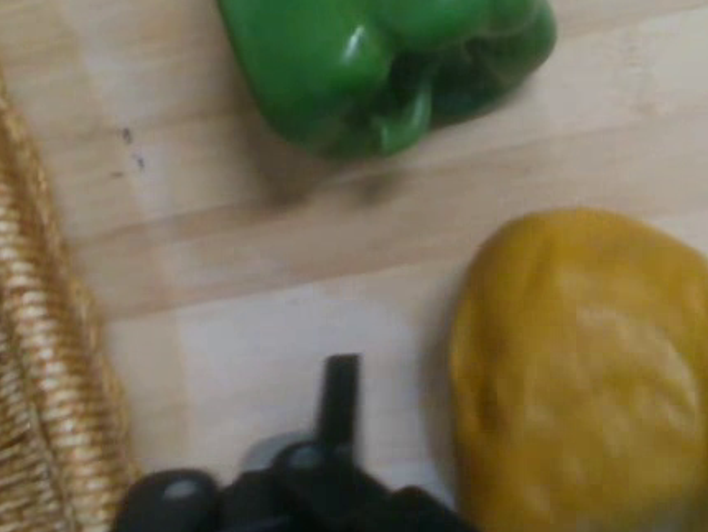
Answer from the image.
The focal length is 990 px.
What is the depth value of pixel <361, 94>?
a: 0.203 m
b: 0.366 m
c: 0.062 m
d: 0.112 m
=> a: 0.203 m
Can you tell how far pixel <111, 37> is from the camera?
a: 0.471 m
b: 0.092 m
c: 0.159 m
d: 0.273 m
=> d: 0.273 m
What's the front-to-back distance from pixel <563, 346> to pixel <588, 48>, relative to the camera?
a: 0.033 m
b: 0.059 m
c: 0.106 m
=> b: 0.059 m
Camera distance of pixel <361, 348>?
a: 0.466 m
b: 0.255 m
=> b: 0.255 m
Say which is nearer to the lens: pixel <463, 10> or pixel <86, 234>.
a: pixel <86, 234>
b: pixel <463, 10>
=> b: pixel <463, 10>
